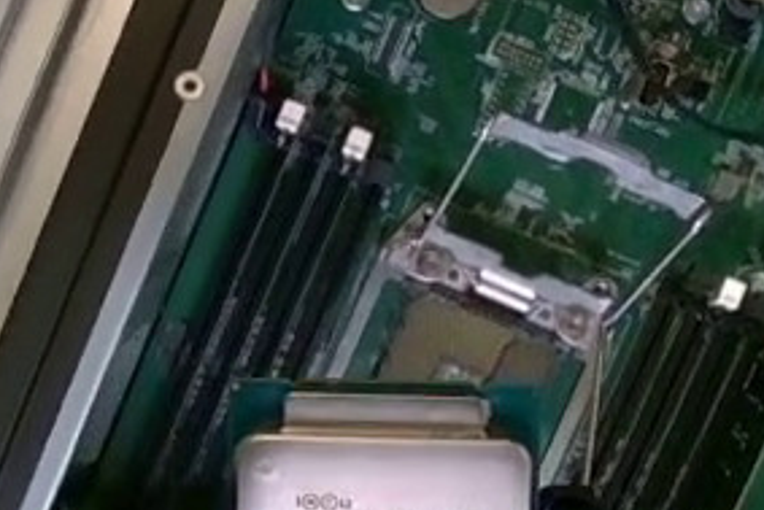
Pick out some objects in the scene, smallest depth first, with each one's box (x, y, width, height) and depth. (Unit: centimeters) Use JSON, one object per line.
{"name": "metal bracket", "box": [389, 113, 324, 238], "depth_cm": 31.2}
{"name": "black RAM slot", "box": [184, 154, 164, 329], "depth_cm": 31.8}
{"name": "black RAM slot", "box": [265, 173, 116, 205], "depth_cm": 31.8}

